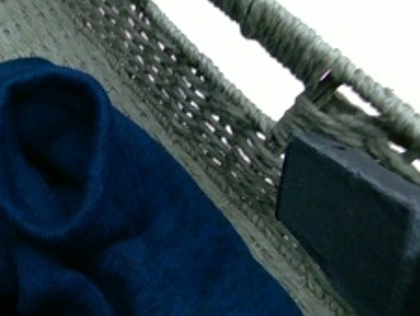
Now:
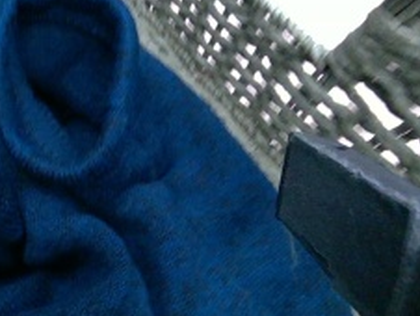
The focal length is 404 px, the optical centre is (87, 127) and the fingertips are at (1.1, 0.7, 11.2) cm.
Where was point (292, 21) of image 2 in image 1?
[244, 97]
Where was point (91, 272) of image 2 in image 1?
out of view
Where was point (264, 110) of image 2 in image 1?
[232, 170]
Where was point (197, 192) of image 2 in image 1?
[173, 246]
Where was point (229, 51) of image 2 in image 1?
[198, 118]
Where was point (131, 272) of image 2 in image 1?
out of view
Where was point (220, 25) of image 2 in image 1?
[188, 97]
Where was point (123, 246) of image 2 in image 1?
[102, 298]
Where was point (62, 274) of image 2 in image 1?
out of view
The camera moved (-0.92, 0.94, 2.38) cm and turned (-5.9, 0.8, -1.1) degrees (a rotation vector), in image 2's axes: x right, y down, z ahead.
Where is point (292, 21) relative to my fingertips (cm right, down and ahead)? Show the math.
Match in image 1: (244, 97)
Lens distortion: small
Without the rotation = (244, 97) rotated by (5.9, -0.8, 1.1) degrees = (240, 58)
Disparity in x = 240 - 292 = -52 px
Pixels from centre = 240 - 87 = 153 px
Depth = (focal length * move right - pixels from centre * move ahead) / disparity = (404 * (-0.92) - 153 * 2.38) / (-52) = (-371.68 - 364.14) / (-52) = -735.82 / (-52) = 14.2 cm
Right of the camera = (x - centre x) * depth / focal length = (292 - 87) * 14.2 / 404 = 7.2 cm
Down from the camera = (y - centre y) * depth / focal length = (21 - 127) * 14.2 / 404 = -3.7 cm
From the fingertips = (right, down, depth) - fingertips = (7.2, -3.7, 14.2) - (1.1, 0.7, 11.2) = (6.1, -4.4, 3.0) cm
Would the fingertips close on that exact spot? no
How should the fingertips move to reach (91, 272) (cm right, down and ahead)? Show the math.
Match in image 1: out of view, so can't triangulate
Estimated depth ≈ 13.3 cm
Right of the camera = (x - centre x) * depth / focal length = (91 - 87) * 13.3 / 404 = 0.1 cm
Down from the camera = (y - centre y) * depth / focal length = (272 - 127) * 13.3 / 404 = 4.8 cm
From the fingertips = (right, down, depth) - fingertips = (0.1, 4.8, 13.3) - (1.1, 0.7, 11.2) = (-1.0, 4.1, 2.1) cm
Would the fingertips close on that exact spot? no
